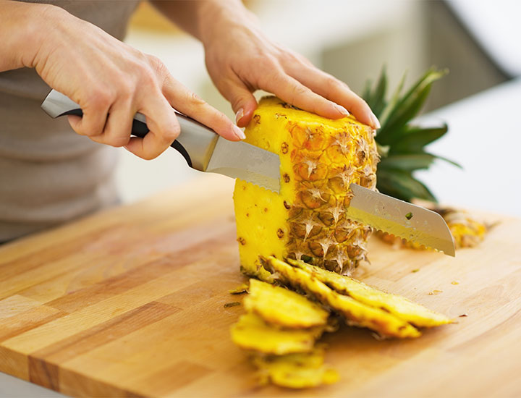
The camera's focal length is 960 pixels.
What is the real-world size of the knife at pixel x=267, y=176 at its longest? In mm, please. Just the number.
313
